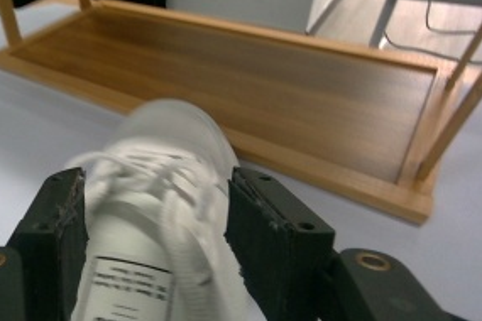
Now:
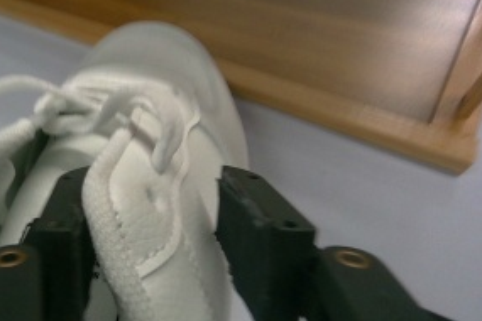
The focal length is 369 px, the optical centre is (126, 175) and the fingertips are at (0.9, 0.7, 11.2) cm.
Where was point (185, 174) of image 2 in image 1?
[214, 222]
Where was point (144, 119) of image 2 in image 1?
[182, 182]
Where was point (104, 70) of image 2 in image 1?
[141, 141]
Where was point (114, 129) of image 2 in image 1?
[162, 189]
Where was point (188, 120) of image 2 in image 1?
[210, 182]
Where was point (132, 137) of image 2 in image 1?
[178, 196]
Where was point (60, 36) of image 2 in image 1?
[88, 102]
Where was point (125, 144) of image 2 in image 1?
[176, 201]
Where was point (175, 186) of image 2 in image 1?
[209, 229]
